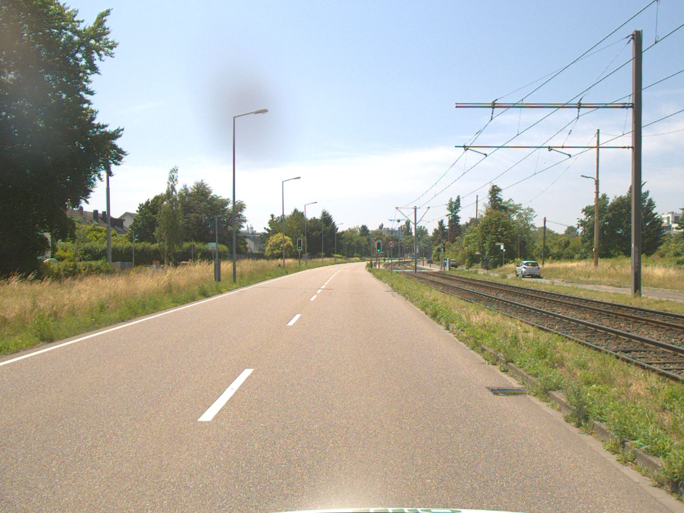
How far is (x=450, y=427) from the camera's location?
6.33 m

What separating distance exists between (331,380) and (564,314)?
51.2 ft

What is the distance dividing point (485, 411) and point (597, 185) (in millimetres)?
51890

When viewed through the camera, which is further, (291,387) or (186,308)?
(186,308)

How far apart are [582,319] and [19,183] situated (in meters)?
25.5

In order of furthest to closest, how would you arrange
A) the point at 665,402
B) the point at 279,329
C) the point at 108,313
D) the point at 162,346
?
the point at 108,313 > the point at 279,329 > the point at 162,346 > the point at 665,402

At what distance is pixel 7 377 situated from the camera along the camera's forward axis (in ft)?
30.1

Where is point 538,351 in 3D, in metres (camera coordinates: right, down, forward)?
(2.68, 1.24, 9.37)

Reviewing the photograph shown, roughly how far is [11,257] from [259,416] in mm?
36071

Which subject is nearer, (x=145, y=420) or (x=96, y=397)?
(x=145, y=420)

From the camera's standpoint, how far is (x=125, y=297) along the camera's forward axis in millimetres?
20796

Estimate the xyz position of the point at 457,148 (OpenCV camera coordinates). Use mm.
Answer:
(4559, -4051, 27146)

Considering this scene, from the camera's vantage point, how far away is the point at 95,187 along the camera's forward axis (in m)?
35.8

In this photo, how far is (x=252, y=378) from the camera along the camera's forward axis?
8.89 m

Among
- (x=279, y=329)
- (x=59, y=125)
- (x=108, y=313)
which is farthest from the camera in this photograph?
(x=59, y=125)

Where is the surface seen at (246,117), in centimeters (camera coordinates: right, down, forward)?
(-489, -677, 3539)

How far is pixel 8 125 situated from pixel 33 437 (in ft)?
95.0

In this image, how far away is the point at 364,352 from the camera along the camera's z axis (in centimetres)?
1140

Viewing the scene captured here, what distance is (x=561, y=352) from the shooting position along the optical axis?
35.4 feet

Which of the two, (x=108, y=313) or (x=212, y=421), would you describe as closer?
(x=212, y=421)

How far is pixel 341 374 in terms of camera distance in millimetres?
9249

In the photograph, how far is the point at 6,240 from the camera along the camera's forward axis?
3382cm

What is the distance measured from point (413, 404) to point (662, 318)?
16211mm
